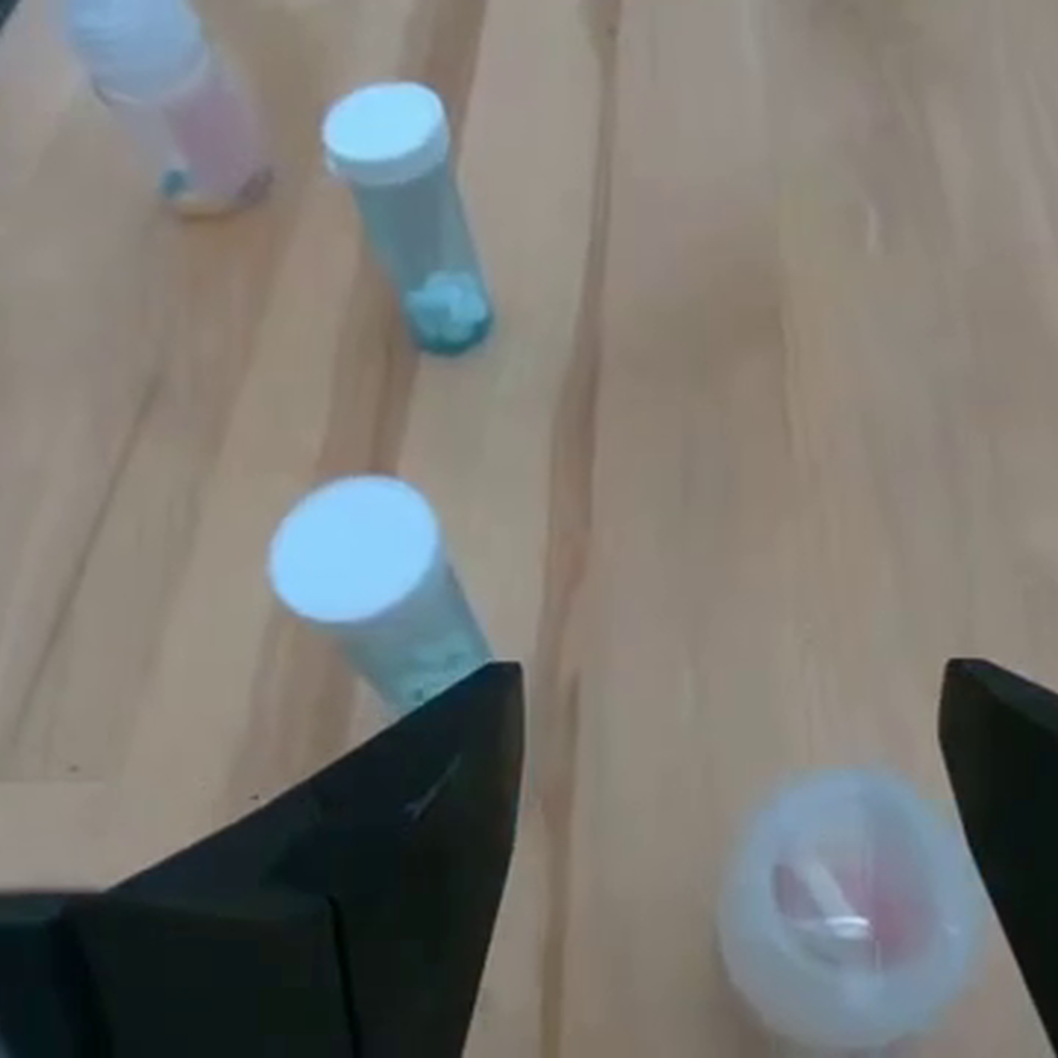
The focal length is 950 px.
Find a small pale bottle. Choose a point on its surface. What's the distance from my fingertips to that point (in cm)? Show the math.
Where the fingertips would meet: at (730, 696), depth ≈ 10.9 cm
Small pale bottle: at (168, 86), depth ≈ 24.9 cm
Ahead = object depth - fingertip depth = 24.9 - 10.9 = 14.0 cm
Right of the fingertips ≈ -13.5 cm
Down from the fingertips ≈ -13.7 cm
Total distance = √(ahead² + right² + down²) = √(14.0² + (-13.5)² + (-13.7)²) = 23.8 cm
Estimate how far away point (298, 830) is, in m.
0.065
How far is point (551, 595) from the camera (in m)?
0.207
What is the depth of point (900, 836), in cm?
16.9
